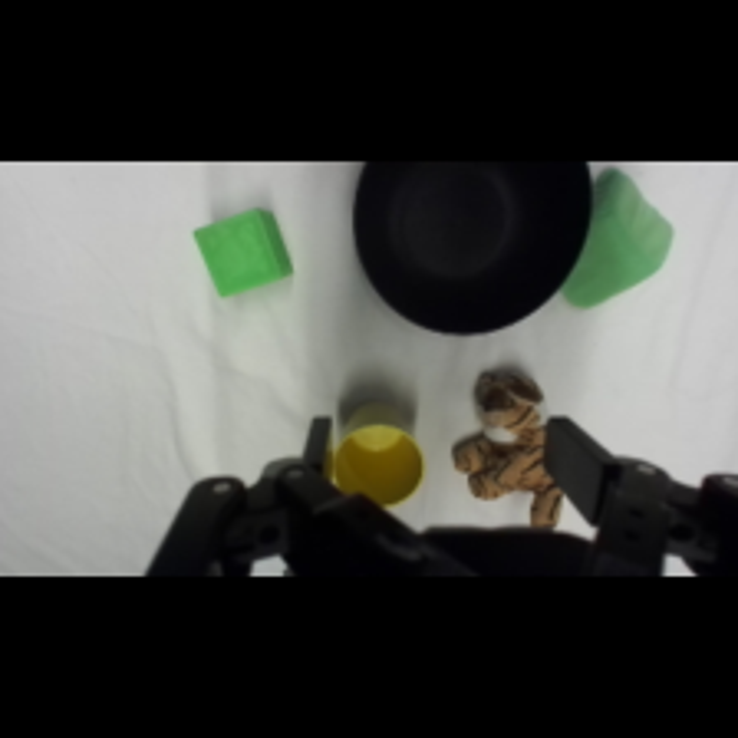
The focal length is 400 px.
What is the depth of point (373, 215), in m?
0.325
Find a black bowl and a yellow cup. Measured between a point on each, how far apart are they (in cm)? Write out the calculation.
Black bowl: at (472, 238), depth ≈ 35.4 cm
Yellow cup: at (377, 466), depth ≈ 39.5 cm
Offset across the image ≈ 22.8 cm
Depth offset = 39.5 - 35.4 = 4.1 cm
Straight-line distance = sqrt(offset across the image^2 + depth offset^2) = sqrt(22.8^2 + 4.1^2) = 23.2 cm
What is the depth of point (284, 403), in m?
0.409
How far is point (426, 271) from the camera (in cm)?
36.0
